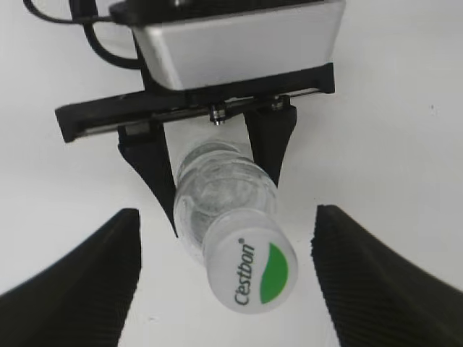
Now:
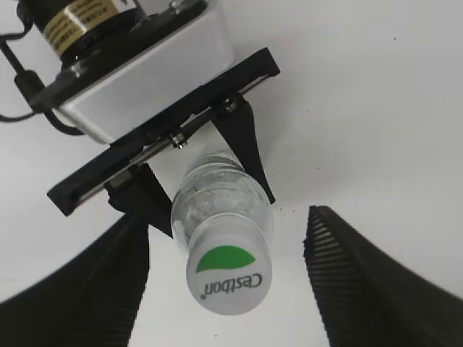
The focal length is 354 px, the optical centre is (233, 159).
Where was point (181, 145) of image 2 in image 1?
[218, 122]
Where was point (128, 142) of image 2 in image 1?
[167, 95]
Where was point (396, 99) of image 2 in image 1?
[410, 164]
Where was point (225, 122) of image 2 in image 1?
[266, 117]
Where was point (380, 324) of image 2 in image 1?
on the gripper
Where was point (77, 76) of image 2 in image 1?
[176, 4]
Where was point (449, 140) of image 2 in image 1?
[439, 220]
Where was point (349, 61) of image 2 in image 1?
[385, 111]
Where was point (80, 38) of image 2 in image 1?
out of view
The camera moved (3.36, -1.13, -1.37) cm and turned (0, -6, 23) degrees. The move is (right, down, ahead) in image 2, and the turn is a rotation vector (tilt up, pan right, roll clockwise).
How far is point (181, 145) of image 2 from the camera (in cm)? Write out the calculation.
Same point in image 1: (218, 122)
Lens distortion: small
Corrected for the turn = (218, 122) rotated by (0, 6, -23) degrees = (241, 123)
Parallax in x = 241 - 181 = 60 px
Pixels from centre = 241 - 233 = 8 px
Depth = (focal length * move right - pixels from centre * move ahead) / parallax = (354 * 3.36 - 8 * (-1.37)) / 60 = (1189.44 - (-10.96)) / 60 = 1200.4 / 60 = 20.0 cm
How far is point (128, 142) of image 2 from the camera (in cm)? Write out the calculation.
Same point in image 1: (167, 95)
Lens distortion: small
Corrected for the turn = (167, 95) rotated by (0, 6, -23) degrees = (184, 119)
Parallax in x = 184 - 128 = 56 px
Pixels from centre = 184 - 233 = -49 px
Depth = (focal length * move right - pixels from centre * move ahead) / parallax = (354 * 3.36 - (-49) * (-1.37)) / 56 = (1189.44 - 67.13) / 56 = 1122.31 / 56 = 20.0 cm
